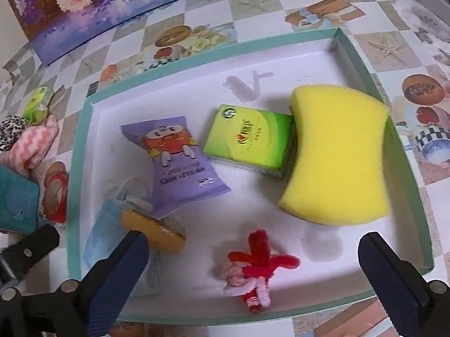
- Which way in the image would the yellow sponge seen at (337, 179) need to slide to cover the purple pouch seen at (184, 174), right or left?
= left
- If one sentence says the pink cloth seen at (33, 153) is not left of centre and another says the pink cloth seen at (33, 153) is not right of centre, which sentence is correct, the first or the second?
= the second
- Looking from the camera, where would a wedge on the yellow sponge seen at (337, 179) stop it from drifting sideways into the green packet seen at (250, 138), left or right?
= left
